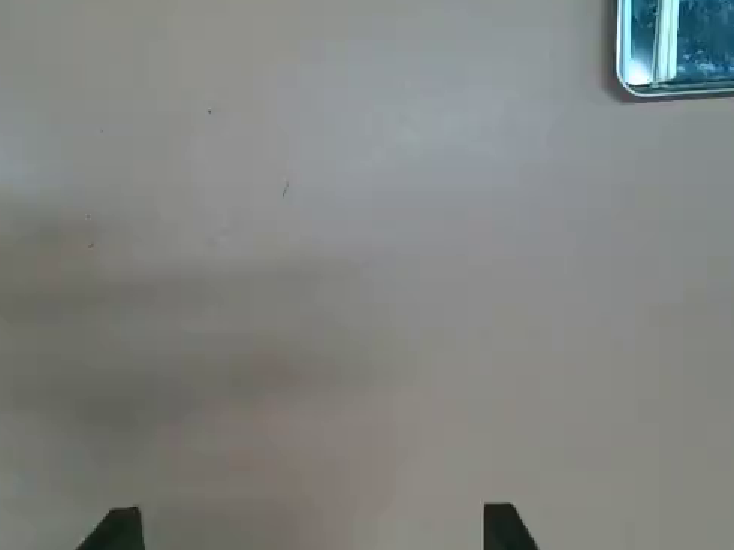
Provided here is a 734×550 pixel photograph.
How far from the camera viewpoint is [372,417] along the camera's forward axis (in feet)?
1.92

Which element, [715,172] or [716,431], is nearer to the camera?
[715,172]

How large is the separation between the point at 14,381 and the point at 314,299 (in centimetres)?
31.9

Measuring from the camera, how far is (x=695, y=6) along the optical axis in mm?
538

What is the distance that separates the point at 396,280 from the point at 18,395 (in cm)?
40.3

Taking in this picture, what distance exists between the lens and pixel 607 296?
574 millimetres

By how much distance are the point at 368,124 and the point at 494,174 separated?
0.13 metres

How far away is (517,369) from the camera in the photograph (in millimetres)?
583

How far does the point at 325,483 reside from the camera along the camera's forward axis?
59.5 centimetres

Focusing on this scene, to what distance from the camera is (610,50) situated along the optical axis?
542 mm

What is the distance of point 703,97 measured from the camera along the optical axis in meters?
0.55

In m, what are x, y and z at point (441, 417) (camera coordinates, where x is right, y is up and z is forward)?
(0.076, -0.147, 0.588)

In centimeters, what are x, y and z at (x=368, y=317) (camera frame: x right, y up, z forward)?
(0.1, -4.3, 57.1)

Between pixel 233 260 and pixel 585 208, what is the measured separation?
1.118ft

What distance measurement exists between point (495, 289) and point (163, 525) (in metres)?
0.43

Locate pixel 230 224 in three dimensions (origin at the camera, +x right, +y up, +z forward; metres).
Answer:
(-0.131, 0.048, 0.555)

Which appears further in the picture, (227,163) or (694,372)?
(694,372)

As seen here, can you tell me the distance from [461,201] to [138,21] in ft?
1.11

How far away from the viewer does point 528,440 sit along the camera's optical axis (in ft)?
1.95

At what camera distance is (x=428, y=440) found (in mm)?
591
